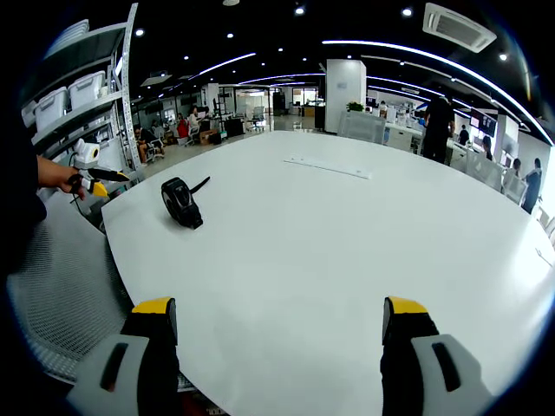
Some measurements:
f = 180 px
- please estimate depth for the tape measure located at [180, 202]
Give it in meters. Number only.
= 0.31
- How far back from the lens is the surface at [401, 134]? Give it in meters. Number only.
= 2.27
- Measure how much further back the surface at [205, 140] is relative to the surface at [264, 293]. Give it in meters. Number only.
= 3.98
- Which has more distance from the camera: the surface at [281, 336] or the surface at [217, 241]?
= surface at [217, 241]
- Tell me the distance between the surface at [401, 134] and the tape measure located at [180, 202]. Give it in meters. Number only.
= 3.17
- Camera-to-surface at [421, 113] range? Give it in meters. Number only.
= 3.81
